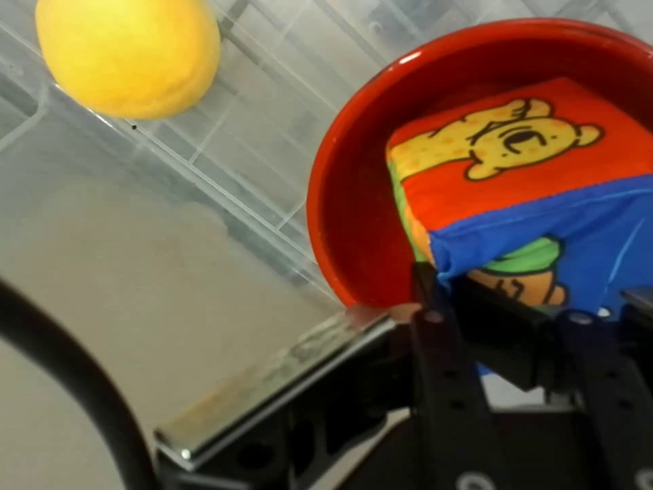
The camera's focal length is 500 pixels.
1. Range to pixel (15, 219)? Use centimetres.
22.7 cm or so.
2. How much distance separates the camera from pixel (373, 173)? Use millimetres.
The depth is 219 mm.
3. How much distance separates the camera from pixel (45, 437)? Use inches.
About 7.4 in.
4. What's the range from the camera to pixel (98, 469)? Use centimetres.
The camera is 19.1 cm from pixel (98, 469).
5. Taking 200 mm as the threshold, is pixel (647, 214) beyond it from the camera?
no
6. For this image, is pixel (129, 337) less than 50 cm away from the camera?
yes
